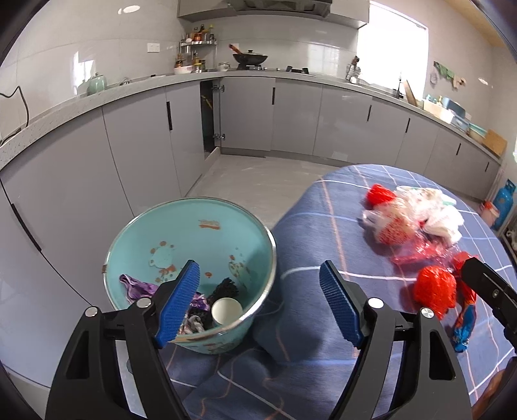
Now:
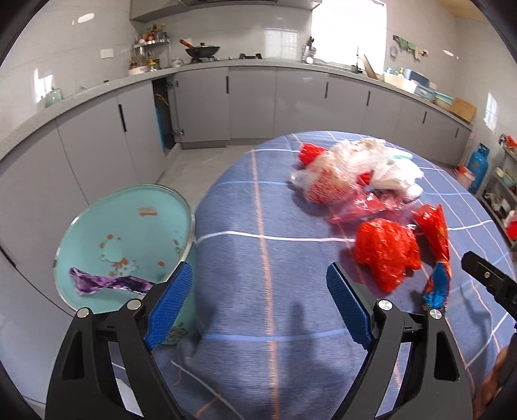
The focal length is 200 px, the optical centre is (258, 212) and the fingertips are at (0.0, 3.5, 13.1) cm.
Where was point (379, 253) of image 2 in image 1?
[433, 295]
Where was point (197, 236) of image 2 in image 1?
[288, 267]
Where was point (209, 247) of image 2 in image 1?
[304, 281]
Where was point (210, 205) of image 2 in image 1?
[295, 236]
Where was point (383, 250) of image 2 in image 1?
[436, 293]
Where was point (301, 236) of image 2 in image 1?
[373, 273]
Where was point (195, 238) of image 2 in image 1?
[284, 267]
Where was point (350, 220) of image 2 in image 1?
[410, 262]
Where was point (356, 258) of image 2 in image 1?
[414, 296]
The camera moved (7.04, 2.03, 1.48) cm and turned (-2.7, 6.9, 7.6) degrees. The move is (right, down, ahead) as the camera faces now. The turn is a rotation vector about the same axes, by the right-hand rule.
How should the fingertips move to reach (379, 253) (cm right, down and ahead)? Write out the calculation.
Same point in image 1: (433, 295)
Lens distortion: too large to triangulate
Depth: about 13.7 cm
Right of the camera: about 9.7 cm
Down from the camera: about 3.3 cm
From the fingertips = (right, down, depth) - fingertips = (9.7, 3.3, 13.7) - (0.0, 3.5, 13.1) = (9.7, -0.2, 0.6) cm
Between the fingers? no
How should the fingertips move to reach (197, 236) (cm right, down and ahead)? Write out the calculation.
Same point in image 1: (288, 267)
Lens distortion: small
Corrected for the turn = (288, 267) rotated by (2.7, -6.9, -7.6) degrees = (270, 254)
Shift in x = 270 - 197 = 73 px
Pixels from centre = 270 - 258 = 12 px
Depth = (focal length * move right - pixels from centre * move ahead) / shift = (200 * 7.04 - 12 * 1.48) / 73 = (1408 - 17.76) / 73 = 1390.24 / 73 = 19.0 cm
Right of the camera: about -6.0 cm
Down from the camera: about 2.4 cm
From the fingertips = (right, down, depth) - fingertips = (-6.0, 2.4, 19.0) - (0.0, 3.5, 13.1) = (-6.0, -1.1, 5.9) cm
Between the fingers? no
